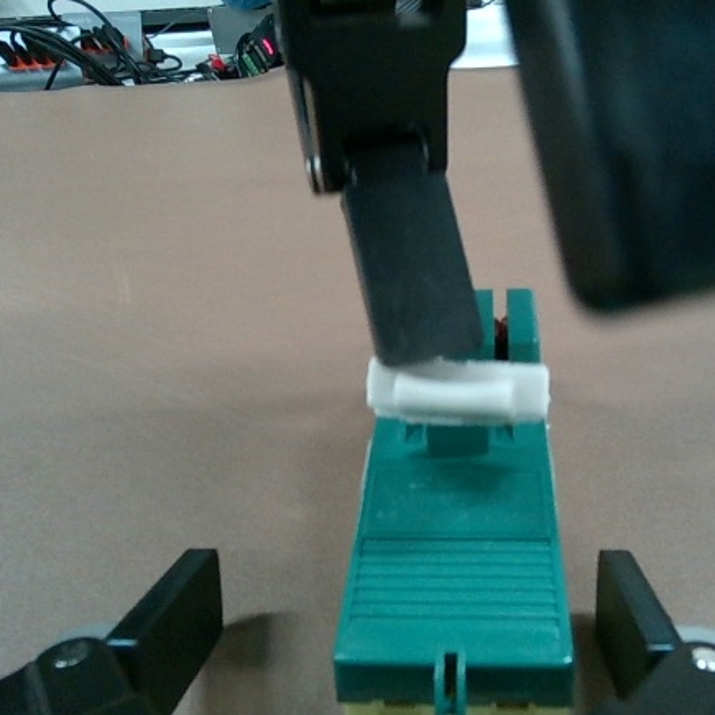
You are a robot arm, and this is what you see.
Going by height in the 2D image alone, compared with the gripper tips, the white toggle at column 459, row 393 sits higher.
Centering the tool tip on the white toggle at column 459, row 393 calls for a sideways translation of 0.013 m right.
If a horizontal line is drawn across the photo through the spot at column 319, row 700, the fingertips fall above it.
